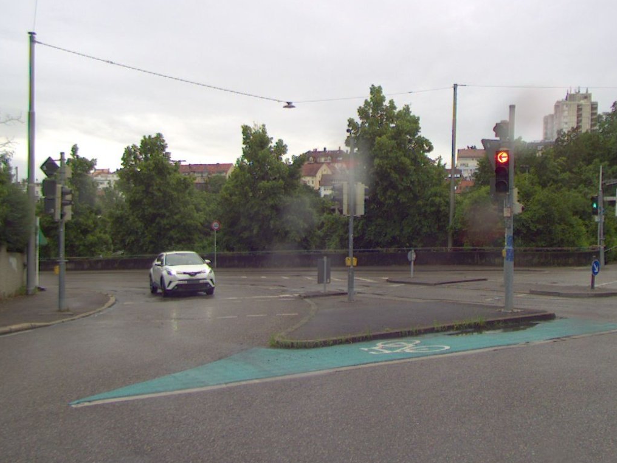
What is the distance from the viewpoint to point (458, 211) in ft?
104

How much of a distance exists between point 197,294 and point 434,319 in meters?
11.5

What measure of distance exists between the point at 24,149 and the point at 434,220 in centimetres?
2105

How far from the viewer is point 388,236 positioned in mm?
35741

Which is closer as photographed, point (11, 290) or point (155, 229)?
point (11, 290)

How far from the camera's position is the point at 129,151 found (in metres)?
45.5

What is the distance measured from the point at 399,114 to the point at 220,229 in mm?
15062

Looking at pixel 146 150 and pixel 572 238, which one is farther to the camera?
pixel 146 150

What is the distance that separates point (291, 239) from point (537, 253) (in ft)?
51.3

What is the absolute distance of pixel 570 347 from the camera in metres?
8.18

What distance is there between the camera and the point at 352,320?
10152mm

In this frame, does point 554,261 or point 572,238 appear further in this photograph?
point 572,238

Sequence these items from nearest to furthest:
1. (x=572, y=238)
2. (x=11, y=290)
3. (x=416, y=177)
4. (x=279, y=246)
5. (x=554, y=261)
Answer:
(x=11, y=290), (x=554, y=261), (x=572, y=238), (x=416, y=177), (x=279, y=246)

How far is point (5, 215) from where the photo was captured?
18.2 m

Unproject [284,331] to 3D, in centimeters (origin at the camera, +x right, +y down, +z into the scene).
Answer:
(-36, 145, 900)

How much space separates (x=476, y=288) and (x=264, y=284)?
7.78m

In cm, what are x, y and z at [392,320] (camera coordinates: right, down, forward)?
(143, 147, 1022)

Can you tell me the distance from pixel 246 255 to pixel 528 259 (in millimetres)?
17826

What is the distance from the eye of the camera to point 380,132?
32652 millimetres

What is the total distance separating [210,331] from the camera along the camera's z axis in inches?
411

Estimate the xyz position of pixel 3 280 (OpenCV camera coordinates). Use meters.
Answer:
(-9.77, 1.50, 19.13)

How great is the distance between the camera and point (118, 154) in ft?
144

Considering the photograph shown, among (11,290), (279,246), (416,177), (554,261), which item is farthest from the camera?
(279,246)
